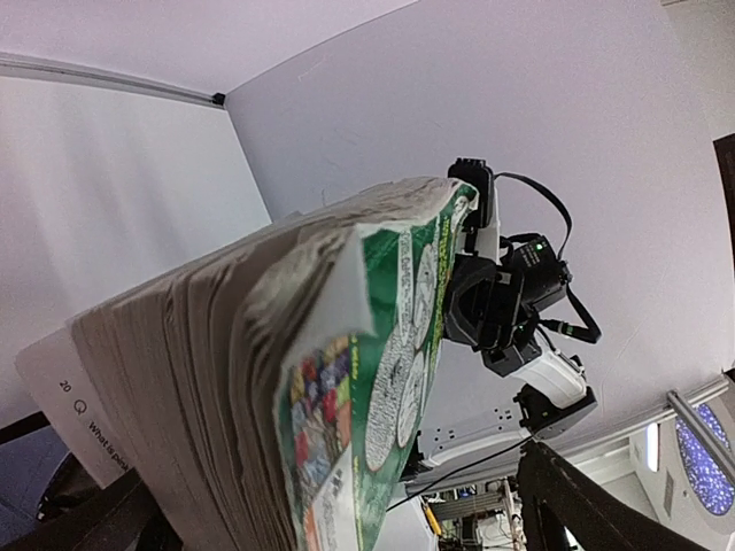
Question: How far is the surface at (627, 185) to the surface at (563, 192)?
Answer: 0.145 meters

Question: How far is the surface at (226, 387) to the surface at (60, 63)?
Answer: 0.535 meters

Question: How far is the surface at (494, 396) to the surface at (230, 424)?
Answer: 0.826 meters

Question: Of the surface at (226, 387) and the surface at (383, 103), which one is farther from the camera?
Answer: The surface at (383, 103)

Question: how much behind the surface at (563, 192) is the surface at (494, 396)
Answer: 0.113 meters

Question: what depth is the surface at (627, 185) at
Answer: 0.636 meters

Question: From the camera's viewpoint, is the surface at (60, 63) closer in than the surface at (230, 424)? (yes/no)
Answer: No

